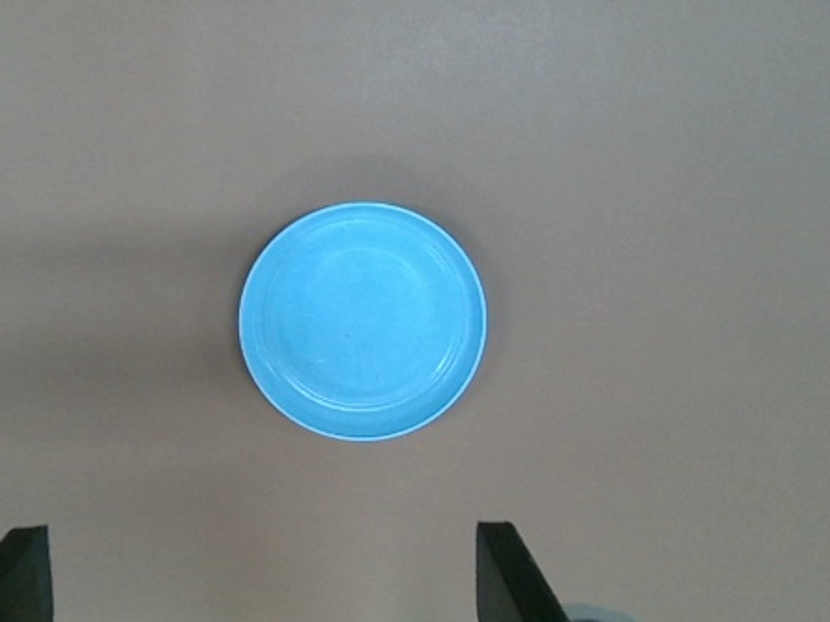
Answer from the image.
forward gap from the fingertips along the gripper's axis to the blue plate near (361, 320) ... 43 cm
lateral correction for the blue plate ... right 6 cm
